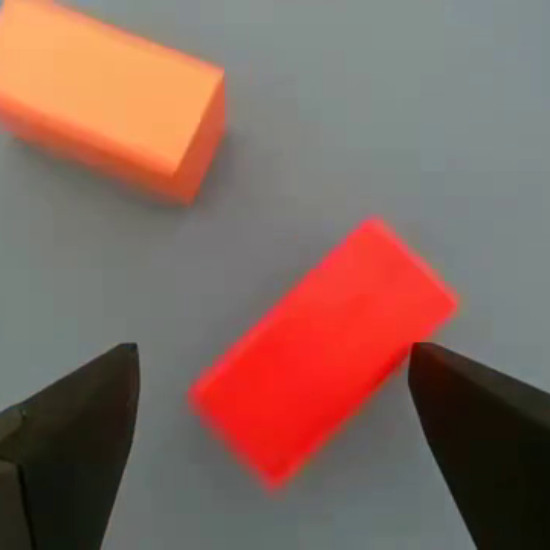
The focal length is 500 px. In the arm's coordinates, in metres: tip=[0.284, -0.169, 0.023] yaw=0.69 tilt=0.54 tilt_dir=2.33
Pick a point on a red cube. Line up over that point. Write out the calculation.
Red cube: pixel (294, 379)
Where the gripper would land: (272, 363)
Gap right in the image ≈ 0.005 m
Gap up in the image ≈ -0.004 m
Image right, in the arm's axes = (cos(yaw), sin(yaw)) = (cos(0.69), sin(0.69)) = (0.771, 0.637)
Image up, in the arm's axes = (-sin(yaw), cos(yaw)) = (-0.637, 0.771)
Move = gap right × image right + gap up × image up = 0.005 × (0.771, 0.637) + (-0.004) × (-0.637, 0.771) = (0.006, 0.000) m
Target = tip + move = (0.284, -0.169) + (0.006, 0.000) = (0.290, -0.169) m
Length of the move = √(0.006² + 0.000²) = 0.006 m
Lined up before the move (within 0.02 m)? 0.006 < 0.02, so yes
